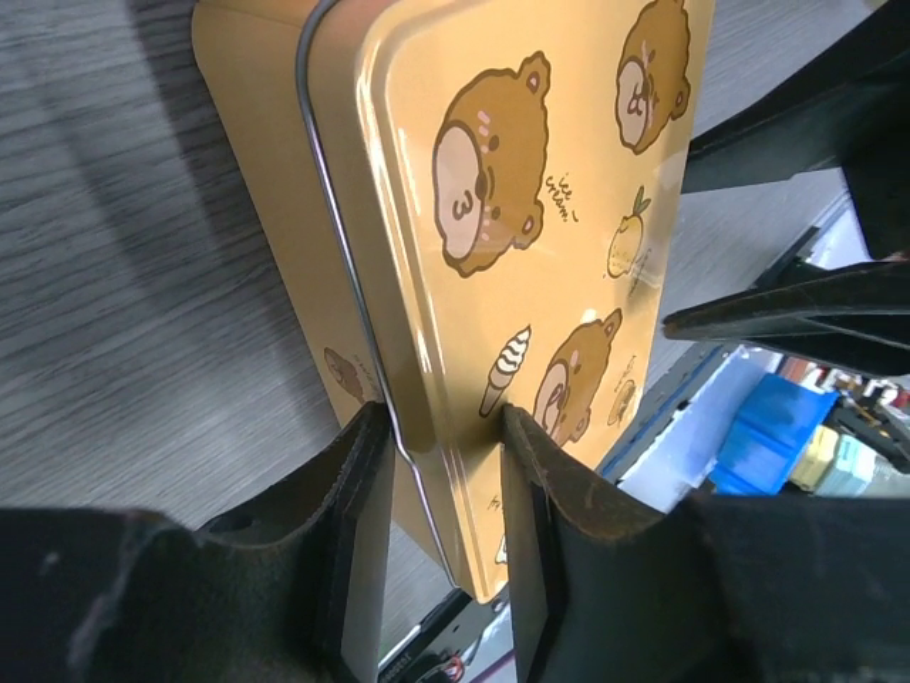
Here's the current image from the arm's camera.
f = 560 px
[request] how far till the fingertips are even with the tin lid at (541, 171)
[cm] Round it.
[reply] Something like 2 centimeters.
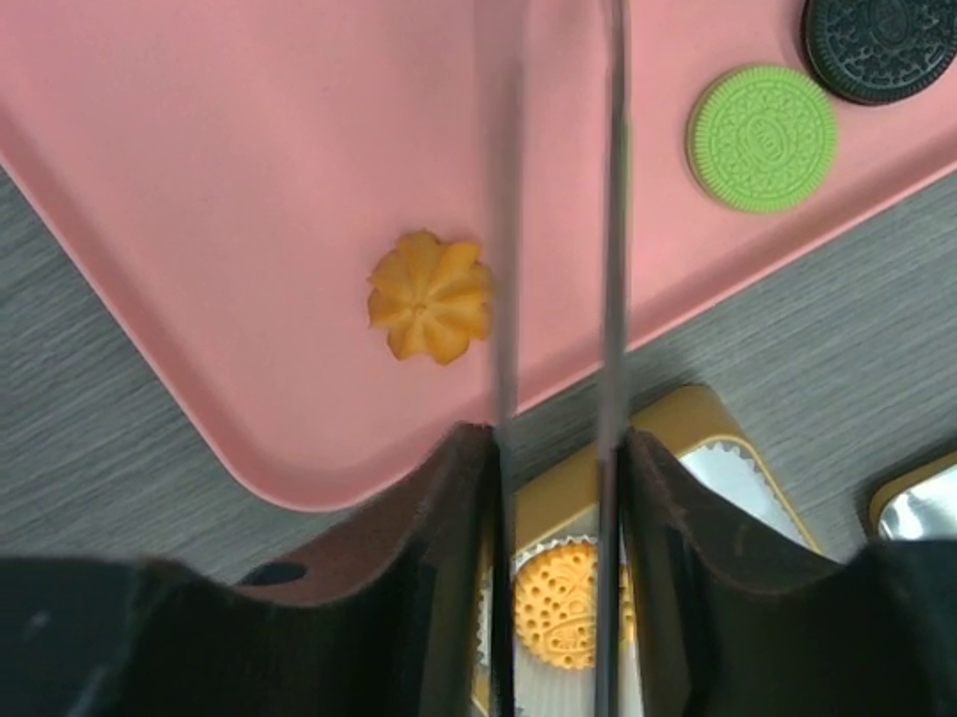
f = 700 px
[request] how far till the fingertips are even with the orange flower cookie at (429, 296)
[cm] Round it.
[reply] Something like 7 centimeters.
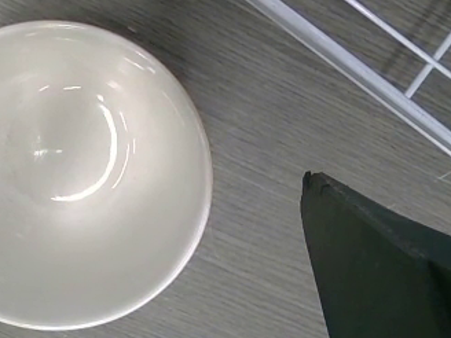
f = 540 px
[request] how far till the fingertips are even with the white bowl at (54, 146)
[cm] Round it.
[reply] Something like 7 centimeters.
